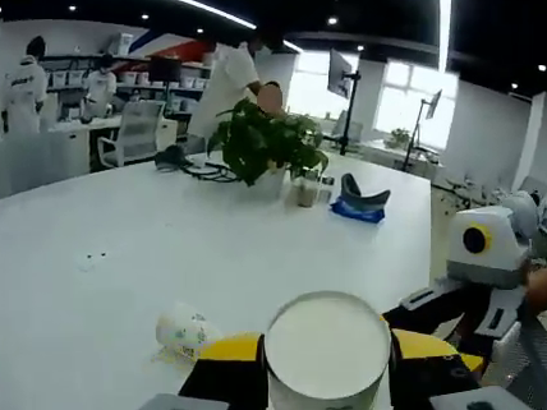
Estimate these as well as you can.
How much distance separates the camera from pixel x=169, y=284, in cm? 44.6
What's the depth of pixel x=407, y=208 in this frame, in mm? 1001
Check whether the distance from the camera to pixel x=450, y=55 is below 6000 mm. yes
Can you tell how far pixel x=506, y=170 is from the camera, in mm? 3756
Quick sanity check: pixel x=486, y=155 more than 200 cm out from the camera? yes
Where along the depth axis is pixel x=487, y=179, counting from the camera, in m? 4.002
